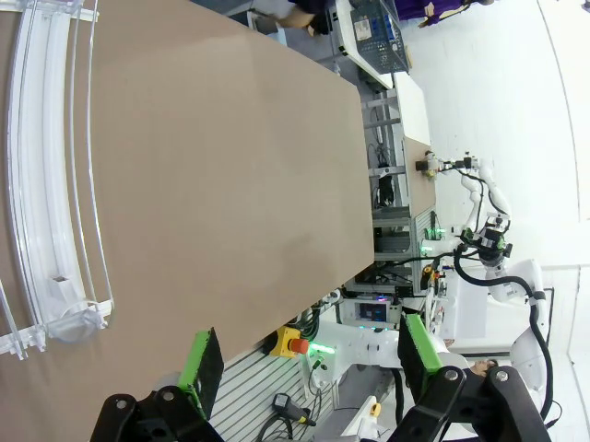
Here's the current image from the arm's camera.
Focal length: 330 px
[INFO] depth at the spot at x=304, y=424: 938 millimeters
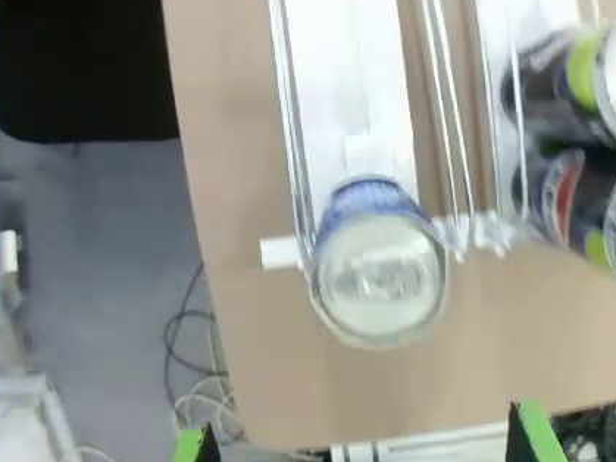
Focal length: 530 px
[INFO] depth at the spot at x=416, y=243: 186 millimeters
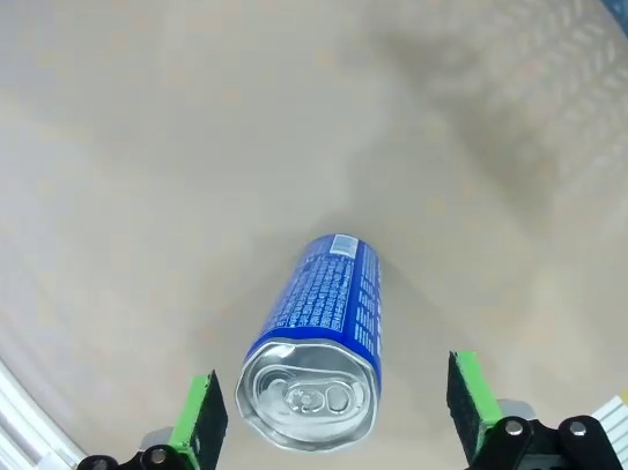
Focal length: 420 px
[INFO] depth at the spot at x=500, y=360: 261 millimeters
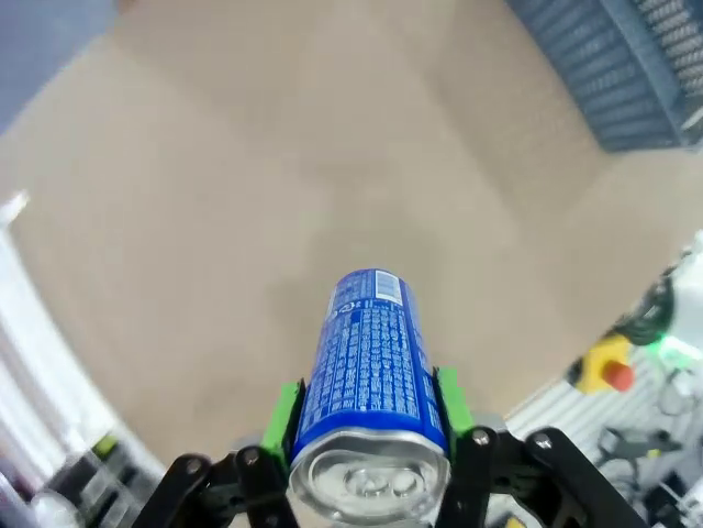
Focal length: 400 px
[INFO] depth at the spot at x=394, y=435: 98 millimeters
